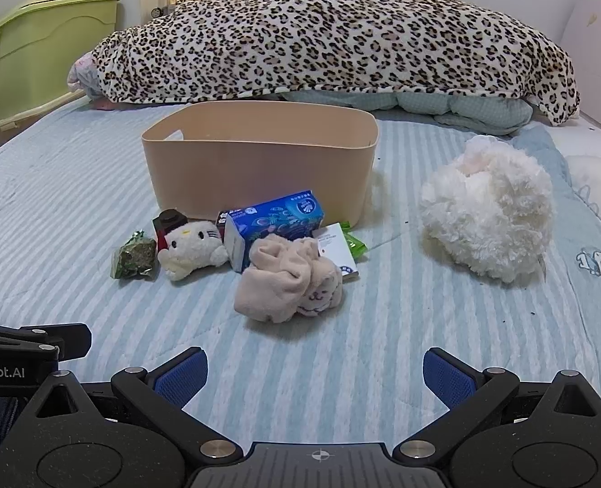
So how far is the surface at [125, 44] from the fluffy white plush at [490, 213]?
A) 42.5 inches B) 92.1 inches
=> A) 42.5 inches
Along the optical axis, what's the offset from the surface at [236, 428] to the blue tissue box at [272, 224]?
A) 0.4 inches B) 1.7 inches C) 3.6 inches D) 0.8 inches
=> C) 3.6 inches
Would you say the leopard-print blanket at [336, 31] sits under 60 inches away from the camera?
A) Yes B) No
=> A) Yes
Find the depth of the green snack packet at [134, 260].
A) 3.2 inches B) 6.4 inches C) 13.0 inches D) 1.6 inches
=> C) 13.0 inches
